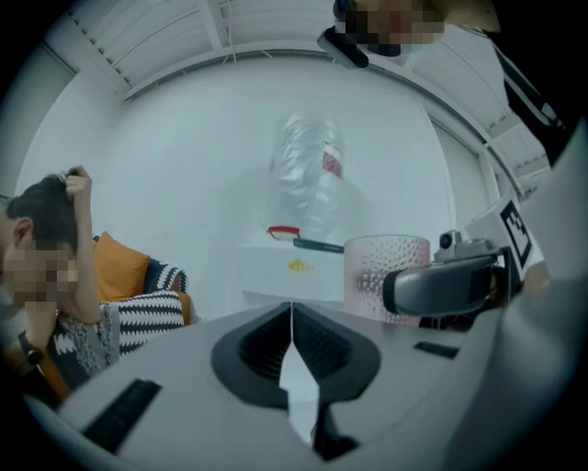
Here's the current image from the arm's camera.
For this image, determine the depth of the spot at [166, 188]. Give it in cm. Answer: The estimated depth of the spot at [166, 188] from the camera is 63.8 cm.
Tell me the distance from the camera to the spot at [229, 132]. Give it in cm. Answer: Along the camera's viewing axis, the spot at [229, 132] is 68.8 cm out.
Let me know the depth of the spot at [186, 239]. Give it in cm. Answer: Seen from the camera, the spot at [186, 239] lies at a depth of 59.7 cm.
